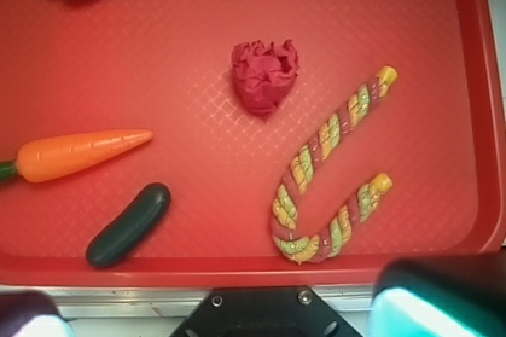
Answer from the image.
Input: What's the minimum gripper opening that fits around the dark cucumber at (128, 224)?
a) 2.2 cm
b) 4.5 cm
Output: a) 2.2 cm
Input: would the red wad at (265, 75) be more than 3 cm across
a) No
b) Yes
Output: b) Yes
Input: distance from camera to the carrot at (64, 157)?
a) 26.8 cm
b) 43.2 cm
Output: a) 26.8 cm
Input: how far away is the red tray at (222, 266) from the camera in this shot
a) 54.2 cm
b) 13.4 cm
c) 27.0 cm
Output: c) 27.0 cm
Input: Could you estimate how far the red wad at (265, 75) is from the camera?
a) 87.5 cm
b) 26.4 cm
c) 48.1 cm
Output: b) 26.4 cm
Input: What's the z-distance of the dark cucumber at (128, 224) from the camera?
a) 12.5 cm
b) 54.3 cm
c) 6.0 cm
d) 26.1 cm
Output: d) 26.1 cm
